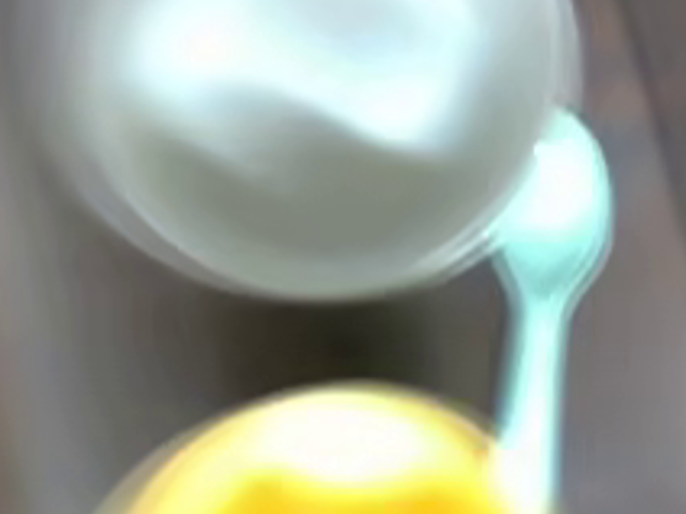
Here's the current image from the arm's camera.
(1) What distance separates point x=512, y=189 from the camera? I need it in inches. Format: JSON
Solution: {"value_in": 9.8}
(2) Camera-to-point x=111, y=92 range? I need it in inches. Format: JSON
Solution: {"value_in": 9.8}
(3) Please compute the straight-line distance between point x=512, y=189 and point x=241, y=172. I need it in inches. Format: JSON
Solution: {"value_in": 2.5}
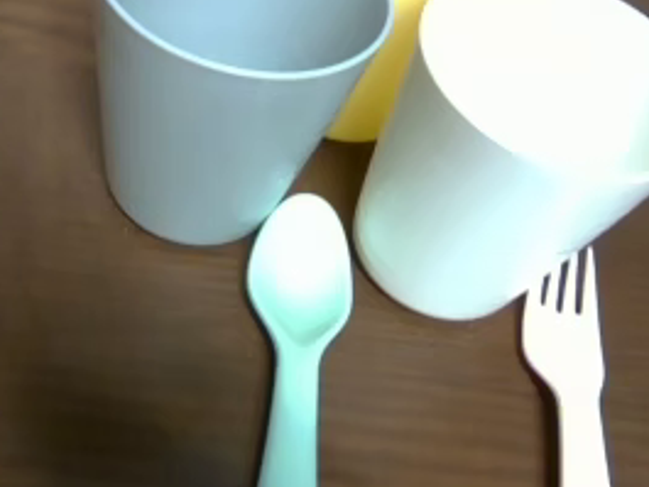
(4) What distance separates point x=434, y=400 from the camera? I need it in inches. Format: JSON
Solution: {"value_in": 9.7}
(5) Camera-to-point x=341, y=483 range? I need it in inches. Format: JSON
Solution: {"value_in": 8.7}
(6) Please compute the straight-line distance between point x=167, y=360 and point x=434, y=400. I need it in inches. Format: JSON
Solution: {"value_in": 3.2}
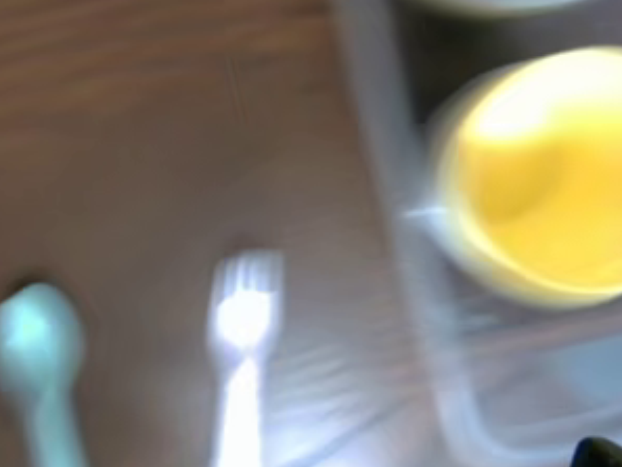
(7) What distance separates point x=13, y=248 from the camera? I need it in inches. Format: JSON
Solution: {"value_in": 12.6}
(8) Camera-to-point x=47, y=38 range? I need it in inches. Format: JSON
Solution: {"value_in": 12.2}
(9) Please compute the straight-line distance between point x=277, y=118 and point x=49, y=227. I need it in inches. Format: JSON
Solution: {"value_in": 4.9}
